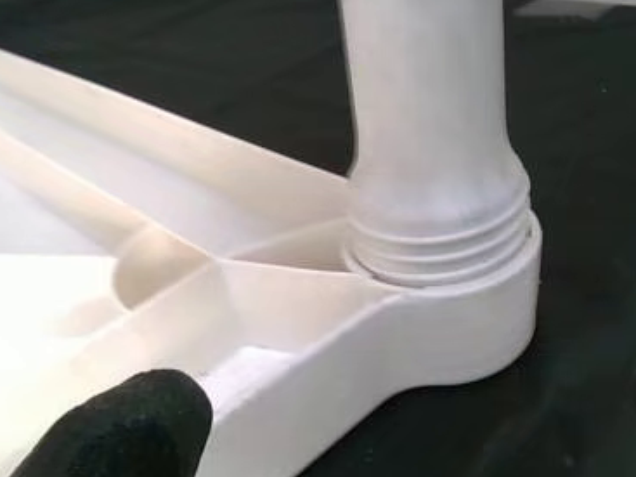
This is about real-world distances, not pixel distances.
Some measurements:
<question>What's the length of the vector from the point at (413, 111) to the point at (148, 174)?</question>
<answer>Approx. 0.190 metres</answer>
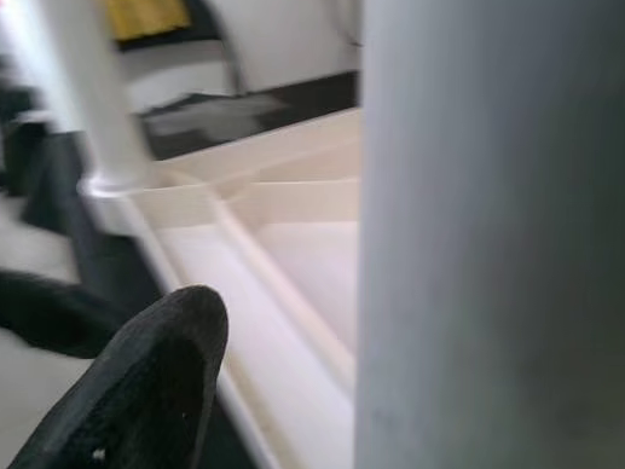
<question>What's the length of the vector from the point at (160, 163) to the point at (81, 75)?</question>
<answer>Approx. 0.079 metres</answer>
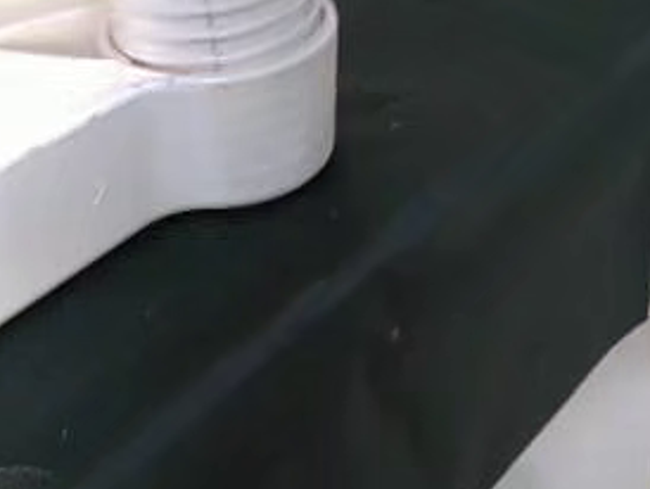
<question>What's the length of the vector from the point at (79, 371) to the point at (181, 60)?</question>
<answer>Approx. 0.076 metres</answer>
